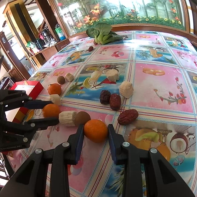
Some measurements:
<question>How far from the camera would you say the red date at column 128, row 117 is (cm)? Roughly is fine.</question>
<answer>12 centimetres</answer>
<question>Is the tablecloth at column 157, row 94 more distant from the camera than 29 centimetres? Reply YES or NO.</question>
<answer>NO</answer>
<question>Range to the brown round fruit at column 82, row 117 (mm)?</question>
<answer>129 millimetres</answer>
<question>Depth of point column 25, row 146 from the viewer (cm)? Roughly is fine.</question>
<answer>8 centimetres</answer>
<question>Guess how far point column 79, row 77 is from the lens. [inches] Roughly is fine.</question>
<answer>9 inches</answer>
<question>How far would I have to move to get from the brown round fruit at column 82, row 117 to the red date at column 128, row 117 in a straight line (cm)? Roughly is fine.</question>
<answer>6 centimetres</answer>
